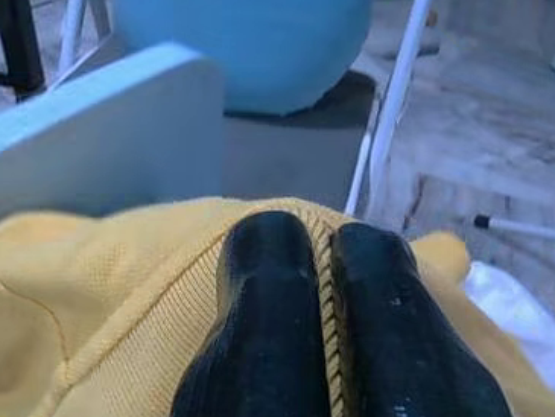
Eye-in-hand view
1. Along the viewing direction, how far away is the pale blue flat panel at (x=43, y=165)?
Roughly 32.9 cm.
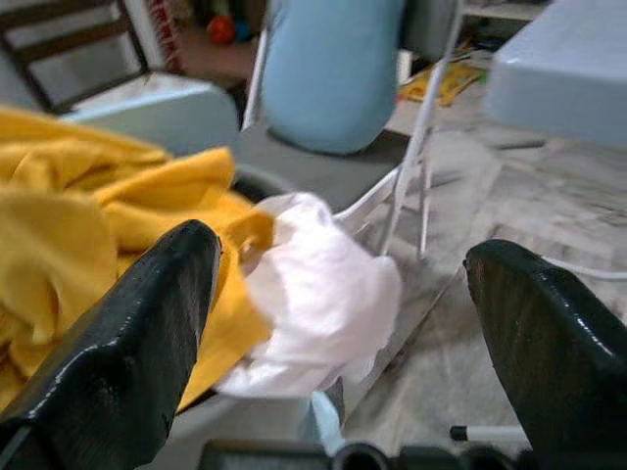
2. Along the viewing direction, how far away is pixel (x=338, y=302)?
Roughly 28.8 cm.
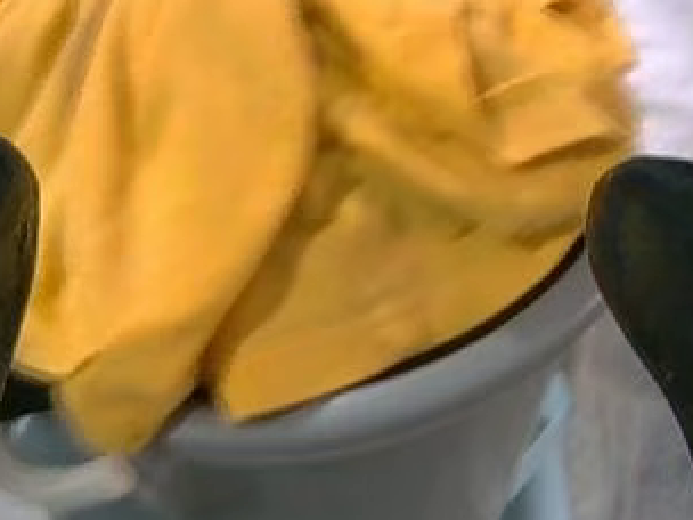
3. Along the viewing direction, how far away is pixel (x=21, y=407)?
Roughly 28.9 cm.
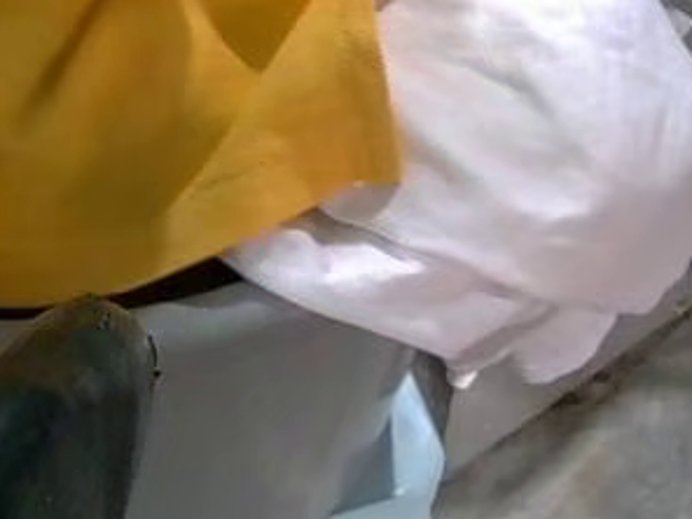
4. Along the viewing direction, how far away is pixel (x=127, y=176)?
Roughly 22.0 cm.
